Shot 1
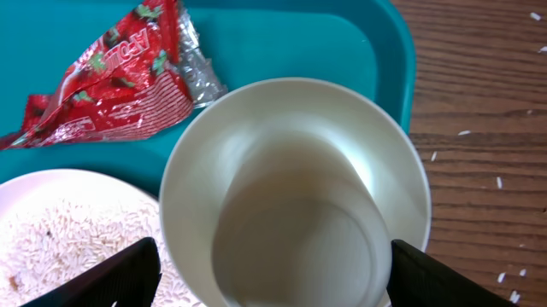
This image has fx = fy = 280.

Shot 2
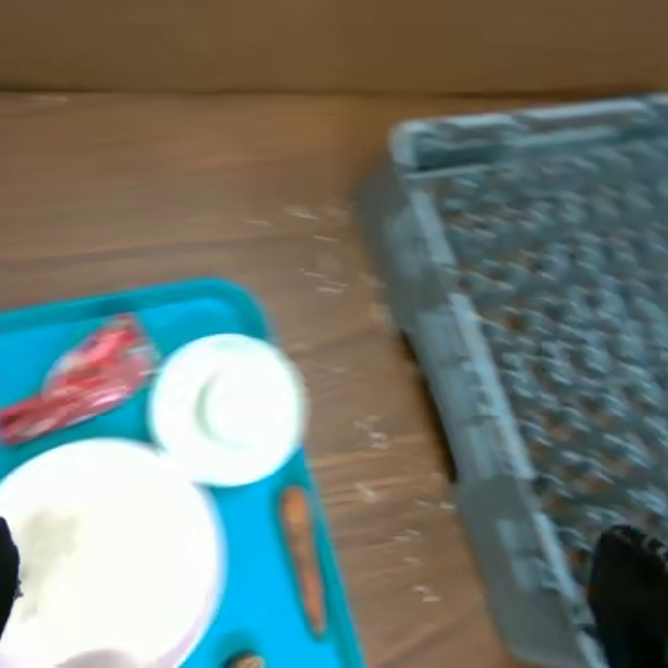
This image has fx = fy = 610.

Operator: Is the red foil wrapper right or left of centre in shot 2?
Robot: left
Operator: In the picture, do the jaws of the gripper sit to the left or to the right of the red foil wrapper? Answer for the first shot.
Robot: right
